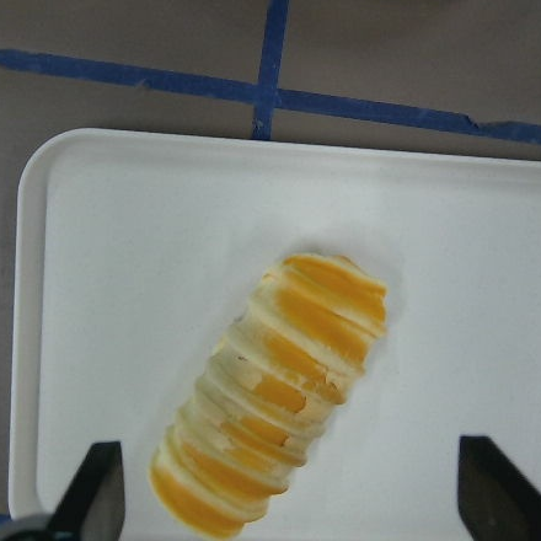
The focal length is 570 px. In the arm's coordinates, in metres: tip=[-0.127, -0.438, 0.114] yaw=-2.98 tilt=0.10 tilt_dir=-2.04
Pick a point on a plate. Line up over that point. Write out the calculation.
Plate: pixel (150, 232)
Where the gripper would land: (259, 366)
Gap right in the picture: about -0.051 m
Gap up in the picture: about 0.061 m
Picture right, in the arm's axes = (cos(yaw), sin(yaw)) = (cos(-2.98), sin(-2.98)) = (-0.987, -0.161)
Picture up, in the arm's axes = (-sin(yaw), cos(yaw)) = (0.161, -0.987)
Move = gap right * picture right + gap up * picture up = -0.051 * (-0.987, -0.161) + 0.061 * (0.161, -0.987) = (0.060, -0.052) m
Goal = tip + move = (-0.127, -0.438) + (0.060, -0.052) = (-0.067, -0.490) m
Length of the move = sqrt(0.060^2 + (-0.052)^2) = 0.079 m
Lined up before the move (within 0.02 m)? 0.079 >= 0.02, so no
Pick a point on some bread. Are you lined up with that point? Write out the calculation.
Bread: pixel (287, 362)
Where the gripper would land: (259, 366)
Gap right in the picture: about 0.013 m
Gap up in the picture: about 0.002 m
Picture right, in the arm's axes = (cos(yaw), sin(yaw)) = (cos(-2.98), sin(-2.98)) = (-0.987, -0.161)
Picture up, in the arm's axes = (-sin(yaw), cos(yaw)) = (0.161, -0.987)
Move = gap right * picture right + gap up * picture up = 0.013 * (-0.987, -0.161) + 0.002 * (0.161, -0.987) = (-0.013, -0.004) m
Goal = tip + move = (-0.127, -0.438) + (-0.013, -0.004) = (-0.140, -0.442) m
Length of the move = sqrt((-0.013)^2 + (-0.004)^2) = 0.014 m
Lined up (within 0.02 m)? 0.014 < 0.02, so yes
